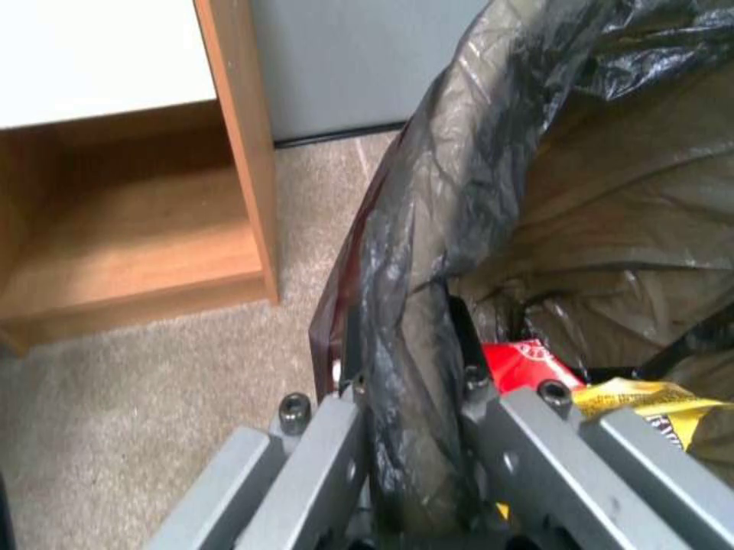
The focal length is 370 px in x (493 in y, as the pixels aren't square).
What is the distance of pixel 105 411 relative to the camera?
52.4 centimetres

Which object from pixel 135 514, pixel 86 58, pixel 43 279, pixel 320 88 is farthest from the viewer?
pixel 320 88

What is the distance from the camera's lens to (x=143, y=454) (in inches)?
19.44

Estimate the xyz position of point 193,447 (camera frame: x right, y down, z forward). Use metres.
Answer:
(-0.230, 0.168, 0.498)

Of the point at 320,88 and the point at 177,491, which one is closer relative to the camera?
the point at 177,491

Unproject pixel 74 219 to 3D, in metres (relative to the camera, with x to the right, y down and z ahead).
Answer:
(-0.476, -0.073, 0.606)

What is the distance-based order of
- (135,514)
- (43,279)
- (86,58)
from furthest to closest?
(43,279) → (135,514) → (86,58)

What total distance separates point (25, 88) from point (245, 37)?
0.886 ft

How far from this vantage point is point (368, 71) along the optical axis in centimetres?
73.6

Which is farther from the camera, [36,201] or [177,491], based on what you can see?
[36,201]

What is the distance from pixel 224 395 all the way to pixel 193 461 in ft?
0.245

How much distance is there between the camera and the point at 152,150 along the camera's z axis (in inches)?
27.28

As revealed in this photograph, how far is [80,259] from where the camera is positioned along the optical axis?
0.566m

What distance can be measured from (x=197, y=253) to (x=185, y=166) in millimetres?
175

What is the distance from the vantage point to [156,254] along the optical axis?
568mm

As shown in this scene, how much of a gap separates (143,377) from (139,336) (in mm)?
59

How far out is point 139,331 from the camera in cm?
58.5

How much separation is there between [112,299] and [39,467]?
18.0cm

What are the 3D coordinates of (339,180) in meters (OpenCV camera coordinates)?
(-0.054, -0.147, 0.752)

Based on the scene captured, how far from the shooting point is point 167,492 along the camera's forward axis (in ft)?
1.546

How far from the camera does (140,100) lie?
352 mm

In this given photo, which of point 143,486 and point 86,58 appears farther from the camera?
point 143,486

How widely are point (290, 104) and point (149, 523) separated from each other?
582mm
